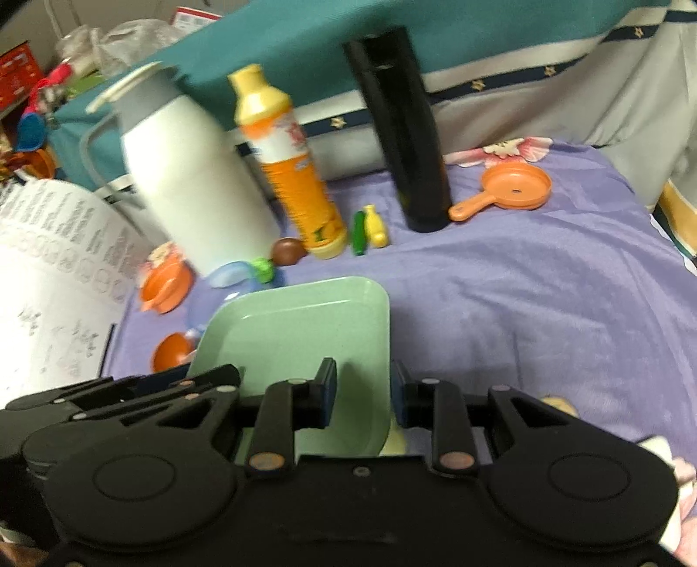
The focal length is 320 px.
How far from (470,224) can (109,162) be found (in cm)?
67.1

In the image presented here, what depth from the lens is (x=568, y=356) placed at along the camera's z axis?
0.730ft

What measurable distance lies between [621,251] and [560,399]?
7.00 inches

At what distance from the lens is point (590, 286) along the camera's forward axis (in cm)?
25.1

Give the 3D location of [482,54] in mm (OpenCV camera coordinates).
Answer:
(130, -248, 261)

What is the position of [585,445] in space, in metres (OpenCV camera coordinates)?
(0.049, 0.034, 0.051)

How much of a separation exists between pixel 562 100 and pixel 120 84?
0.546 metres

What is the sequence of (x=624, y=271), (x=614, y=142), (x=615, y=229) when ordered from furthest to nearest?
1. (x=614, y=142)
2. (x=615, y=229)
3. (x=624, y=271)

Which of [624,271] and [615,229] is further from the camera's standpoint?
[615,229]

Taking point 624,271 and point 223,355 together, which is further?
point 624,271

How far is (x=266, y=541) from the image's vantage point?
0.036 m

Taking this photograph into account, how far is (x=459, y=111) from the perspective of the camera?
0.341m

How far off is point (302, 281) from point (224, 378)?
21.5 cm

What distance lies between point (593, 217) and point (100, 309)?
2.485ft

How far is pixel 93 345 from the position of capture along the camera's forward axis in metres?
0.410

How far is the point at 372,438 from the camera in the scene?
13.6cm

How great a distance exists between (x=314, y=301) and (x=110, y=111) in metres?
0.343

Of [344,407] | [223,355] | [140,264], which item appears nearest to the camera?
[344,407]

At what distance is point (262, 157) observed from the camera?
0.964ft

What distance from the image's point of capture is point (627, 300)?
22.6 cm

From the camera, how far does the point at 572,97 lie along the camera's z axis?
1.026ft

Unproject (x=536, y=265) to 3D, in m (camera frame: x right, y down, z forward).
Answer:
(0.174, -0.022, 0.288)

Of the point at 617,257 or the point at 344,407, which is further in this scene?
the point at 617,257
